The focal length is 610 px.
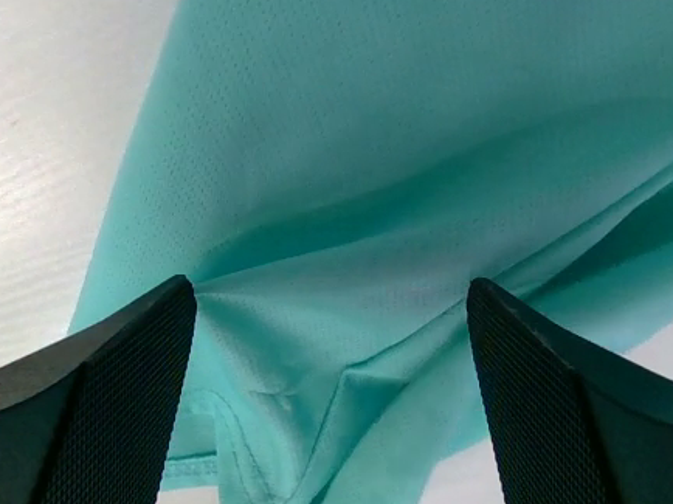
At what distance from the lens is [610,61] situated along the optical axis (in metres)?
0.126

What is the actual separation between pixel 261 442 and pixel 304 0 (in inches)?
5.33

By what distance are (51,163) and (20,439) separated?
101 millimetres

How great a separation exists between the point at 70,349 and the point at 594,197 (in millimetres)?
118

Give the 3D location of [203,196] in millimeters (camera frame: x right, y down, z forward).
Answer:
(-33, -14, 149)

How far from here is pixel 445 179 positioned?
0.143 m

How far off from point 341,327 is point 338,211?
3.5 cm

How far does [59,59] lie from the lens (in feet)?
0.438

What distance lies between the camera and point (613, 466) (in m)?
0.071

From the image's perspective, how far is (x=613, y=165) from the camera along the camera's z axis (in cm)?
13.9

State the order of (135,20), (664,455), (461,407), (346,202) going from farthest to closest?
(461,407)
(346,202)
(135,20)
(664,455)

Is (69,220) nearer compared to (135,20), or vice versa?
(135,20)

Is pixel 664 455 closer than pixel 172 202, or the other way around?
pixel 664 455

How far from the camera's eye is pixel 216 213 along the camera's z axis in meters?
0.151

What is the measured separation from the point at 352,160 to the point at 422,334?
5.7cm

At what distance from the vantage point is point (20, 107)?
142 mm

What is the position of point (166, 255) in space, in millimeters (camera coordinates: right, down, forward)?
(-45, 1, 160)

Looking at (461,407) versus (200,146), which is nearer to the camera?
(200,146)

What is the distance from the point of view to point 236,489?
213 mm

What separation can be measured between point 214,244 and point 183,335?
0.028 meters

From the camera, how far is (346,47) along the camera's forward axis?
12.4cm

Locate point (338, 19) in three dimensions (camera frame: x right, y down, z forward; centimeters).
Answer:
(0.0, -4.7, 12.0)

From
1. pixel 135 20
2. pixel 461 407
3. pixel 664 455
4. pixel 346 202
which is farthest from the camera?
pixel 461 407
